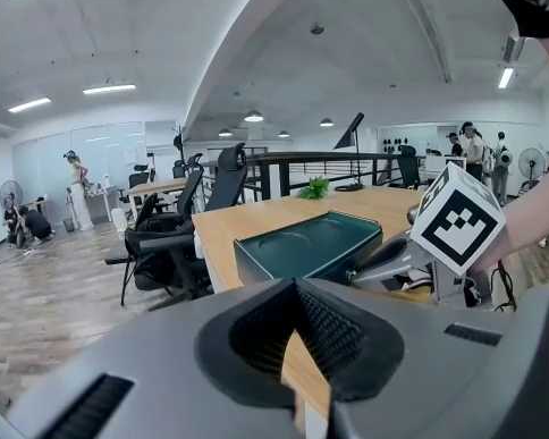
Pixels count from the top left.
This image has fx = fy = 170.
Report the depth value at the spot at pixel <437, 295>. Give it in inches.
5.1 in.

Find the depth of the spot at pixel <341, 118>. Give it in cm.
The depth is 483.1 cm.

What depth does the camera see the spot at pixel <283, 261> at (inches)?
The depth is 9.7 in.

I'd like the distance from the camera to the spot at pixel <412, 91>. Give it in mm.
I'd say 3495 mm.

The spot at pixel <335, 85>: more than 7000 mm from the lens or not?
nope

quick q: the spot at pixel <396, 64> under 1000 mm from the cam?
nope

